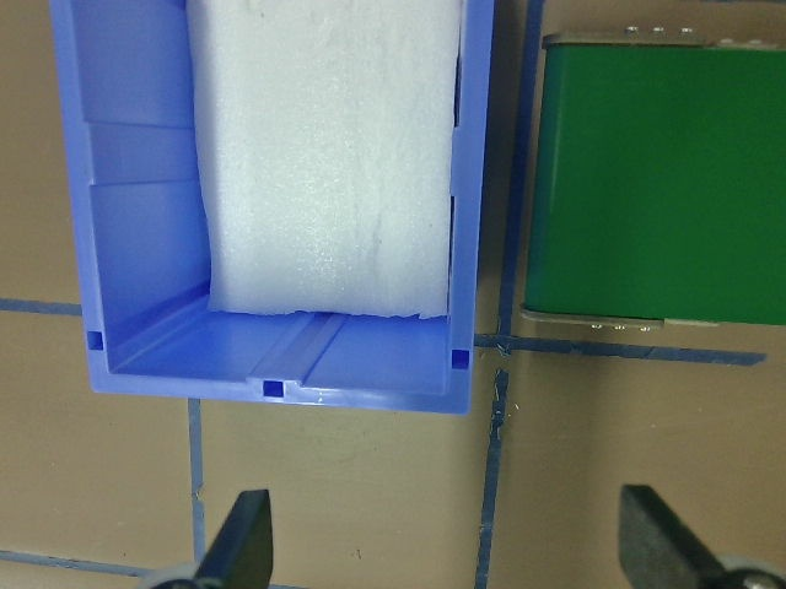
What translation, sideways and vertical only, points the jaws at the blue bin at pixel <156, 342>? In inches, please. Answer in JSON. Use signs: + is left and up.
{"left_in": 6.2, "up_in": 0.3}

